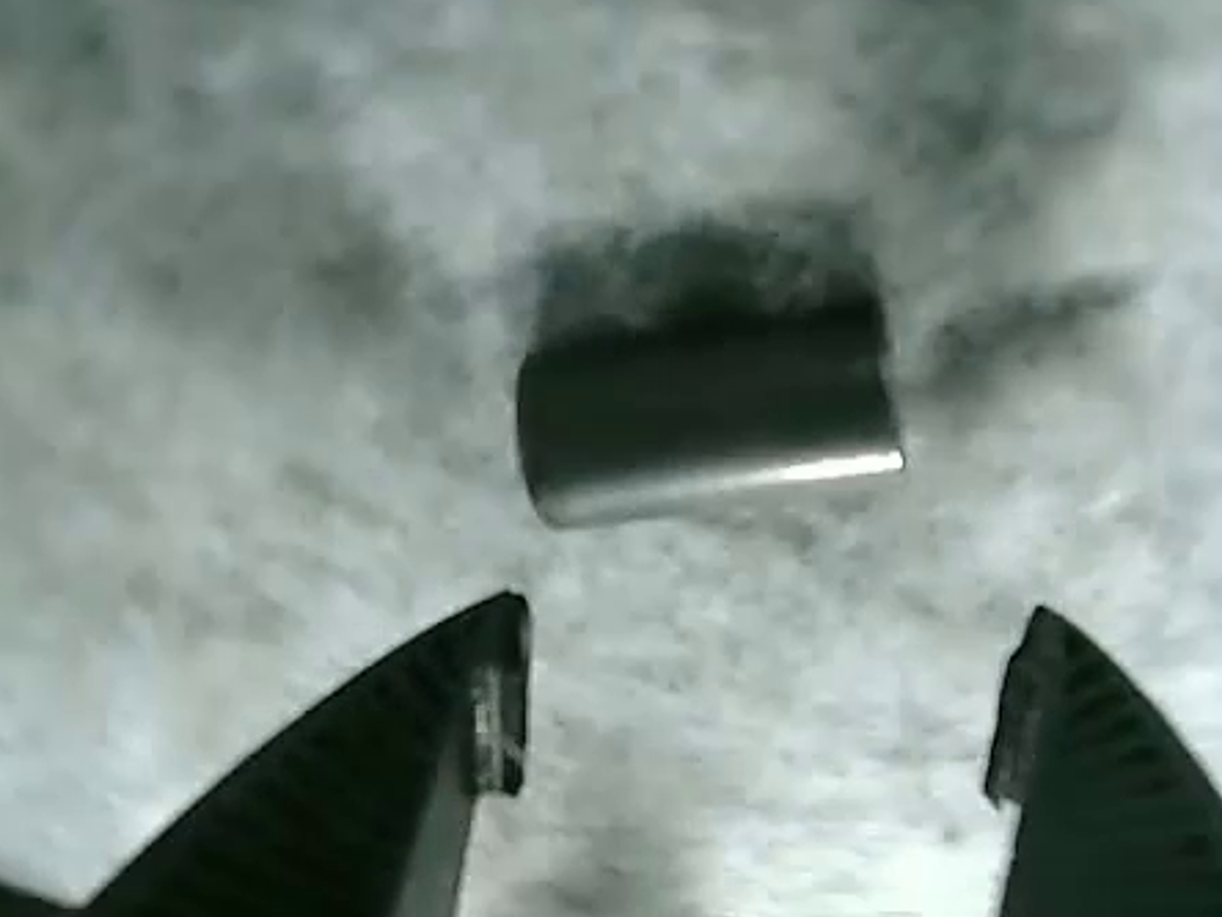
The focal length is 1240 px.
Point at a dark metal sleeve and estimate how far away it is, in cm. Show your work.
Pixel: (708, 411)
Edges: (515, 437), (885, 378)
Size in the image = √((885 - 515)² + (437 - 378)²) = 375 px
True size ≈ 3.6 cm
Distance = focal length × true size / size in the image = 1240 × 3.6 / 375 = 11.9 cm
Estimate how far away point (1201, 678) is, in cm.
16.1
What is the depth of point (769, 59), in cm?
9.8
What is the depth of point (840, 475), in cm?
12.0
